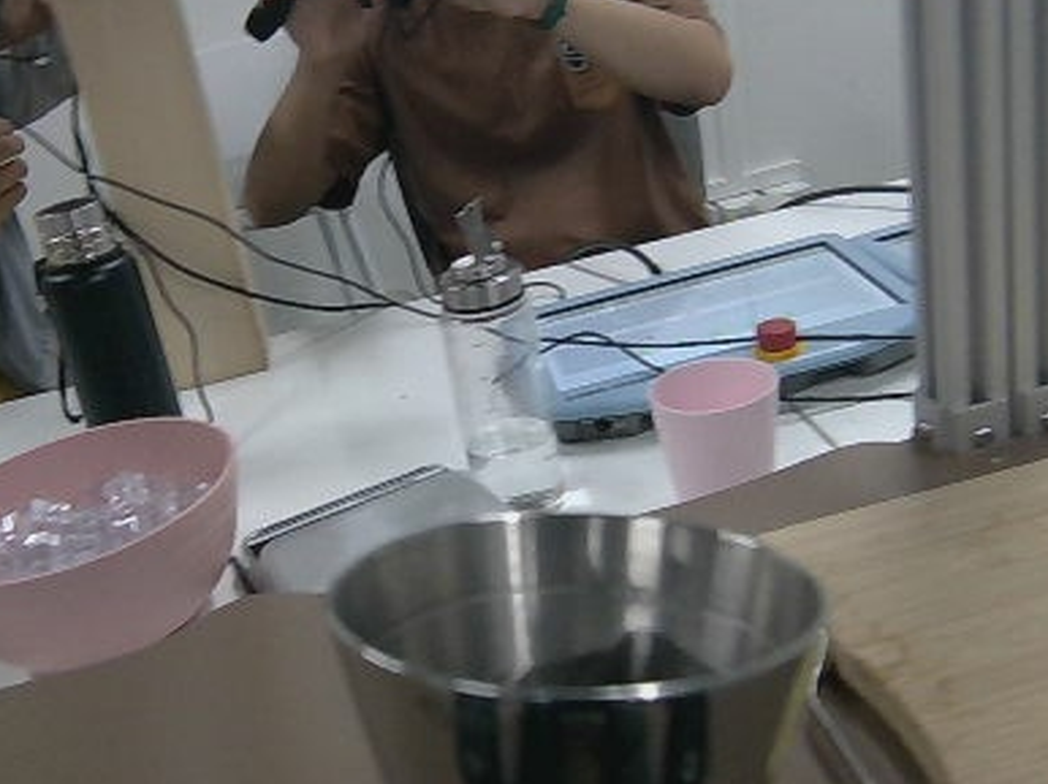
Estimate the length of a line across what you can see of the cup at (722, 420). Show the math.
Actual size ≈ 6.7 cm
Edge pixels: (661, 438), (775, 406)
Apparent size = √((775 − 661)² + (438 − 406)²) = 118 px
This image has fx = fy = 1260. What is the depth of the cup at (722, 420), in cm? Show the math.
Depth = focal length × actual size ÷ apparent size = 1260 × 6.7 ÷ 118 = 71.5 cm
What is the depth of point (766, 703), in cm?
15.1
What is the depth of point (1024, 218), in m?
0.526
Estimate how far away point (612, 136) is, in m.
1.508
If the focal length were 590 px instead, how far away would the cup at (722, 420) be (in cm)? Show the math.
Depth = focal length × actual size ÷ apparent size = 590 × 6.7 ÷ 118 = 33.5 cm
